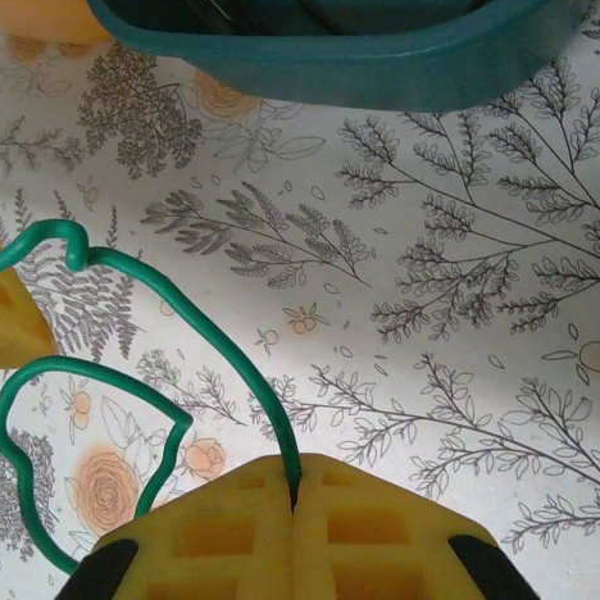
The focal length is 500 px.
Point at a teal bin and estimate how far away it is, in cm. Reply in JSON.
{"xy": [426, 54], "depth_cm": 11.0}
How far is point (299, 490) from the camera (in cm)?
7.6
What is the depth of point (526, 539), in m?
0.150
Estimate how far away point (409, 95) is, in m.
0.149
